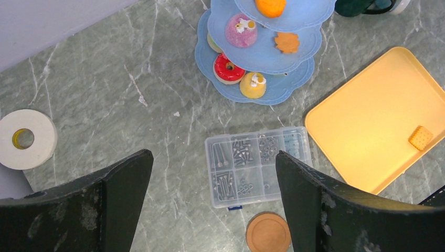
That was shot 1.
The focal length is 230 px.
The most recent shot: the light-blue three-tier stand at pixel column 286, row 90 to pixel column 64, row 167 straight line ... 48.4 cm
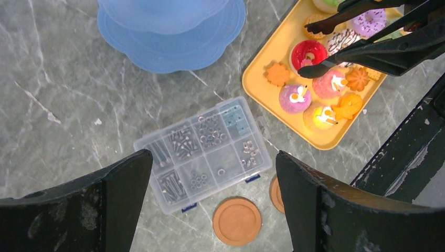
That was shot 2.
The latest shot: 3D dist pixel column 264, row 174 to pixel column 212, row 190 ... 10.8 cm
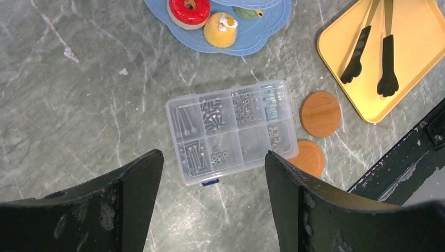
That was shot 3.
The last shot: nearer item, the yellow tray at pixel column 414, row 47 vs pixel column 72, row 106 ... Pixel column 72, row 106
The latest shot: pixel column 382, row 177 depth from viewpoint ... 48.7 cm
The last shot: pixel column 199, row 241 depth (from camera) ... 39.5 cm
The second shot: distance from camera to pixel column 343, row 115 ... 42.3 cm
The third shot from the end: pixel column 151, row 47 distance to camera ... 49.5 cm
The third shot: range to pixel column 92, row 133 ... 35.0 cm
